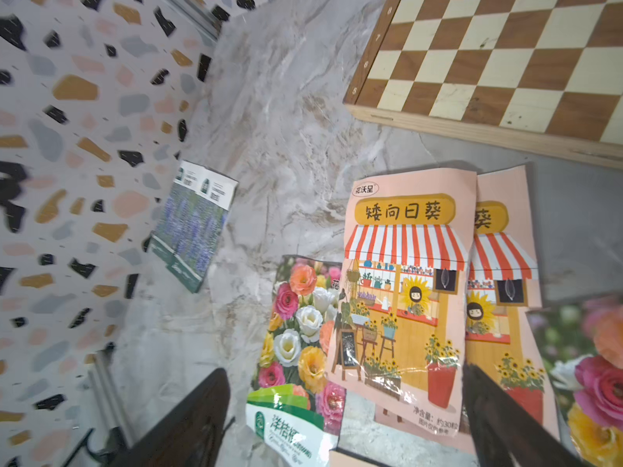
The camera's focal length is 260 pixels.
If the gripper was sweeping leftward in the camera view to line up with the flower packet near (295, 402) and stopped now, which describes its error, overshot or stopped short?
Stopped short.

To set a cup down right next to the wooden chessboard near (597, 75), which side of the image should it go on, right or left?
Right.

